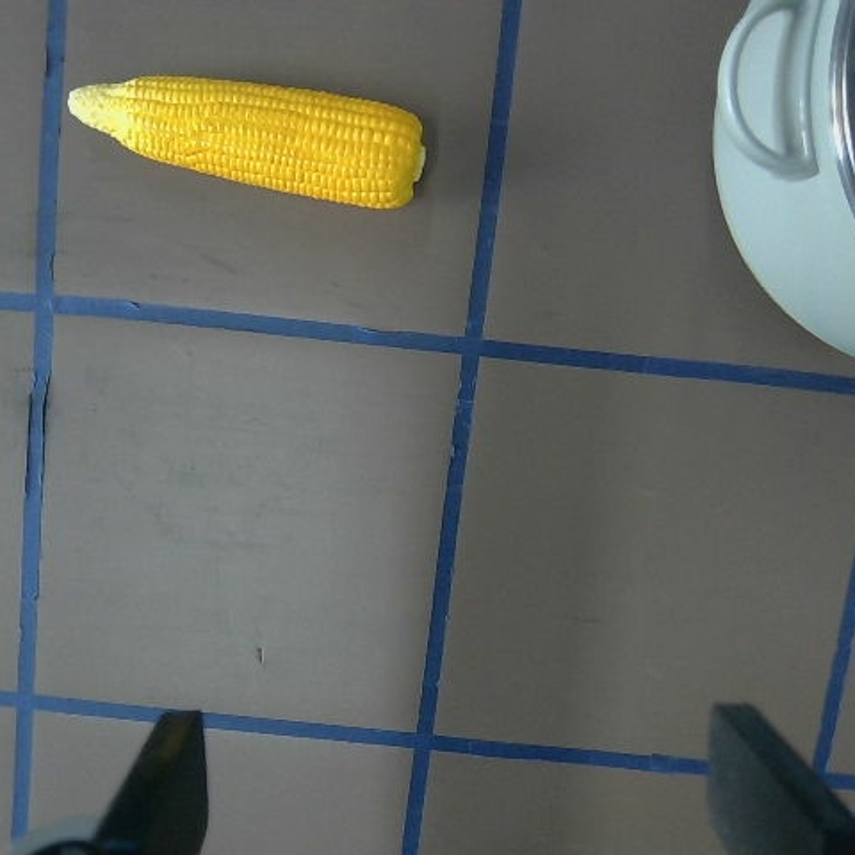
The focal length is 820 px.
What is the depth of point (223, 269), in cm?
46.0
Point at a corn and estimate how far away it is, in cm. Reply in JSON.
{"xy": [293, 141], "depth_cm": 40.6}
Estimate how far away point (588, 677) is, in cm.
49.2
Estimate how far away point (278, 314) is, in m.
0.463
